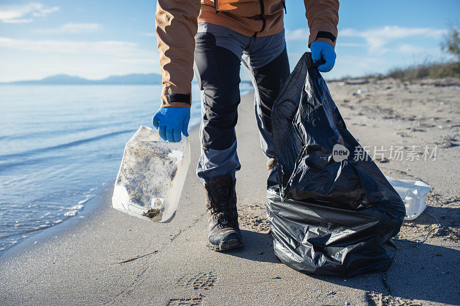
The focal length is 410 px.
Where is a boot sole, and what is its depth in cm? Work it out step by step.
Location: (227, 245)
Edges: (210, 248), (242, 243)
Size in the image = √((242 − 210)² + (248 − 243)²) = 32 px
Real size ≈ 11.9 cm
Depth = focal length × real size / size in the image = 410 × 11.9 / 32 = 152.5 cm
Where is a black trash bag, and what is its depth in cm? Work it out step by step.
Location: (325, 186)
Edges: (292, 71), (353, 274)
Size in the image = √((353 − 292)² + (274 − 71)²) = 212 px
Real size ≈ 67.4 cm
Depth = focal length × real size / size in the image = 410 × 67.4 / 212 = 130.3 cm
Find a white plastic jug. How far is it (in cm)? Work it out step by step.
Location: (152, 176)
Edges: (140, 217), (157, 132)
Size in the image = √((157 − 140)² + (217 − 132)²) = 87 px
Real size ≈ 31.8 cm
Depth = focal length × real size / size in the image = 410 × 31.8 / 87 = 149.9 cm
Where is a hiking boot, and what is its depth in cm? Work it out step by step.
Location: (222, 214)
Edges: (219, 176), (226, 250)
Size in the image = √((226 − 219)² + (250 − 176)²) = 74 px
Real size ≈ 29.0 cm
Depth = focal length × real size / size in the image = 410 × 29.0 / 74 = 160.7 cm
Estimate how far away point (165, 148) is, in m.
1.522
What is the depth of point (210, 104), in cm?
152.5
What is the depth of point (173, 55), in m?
1.367
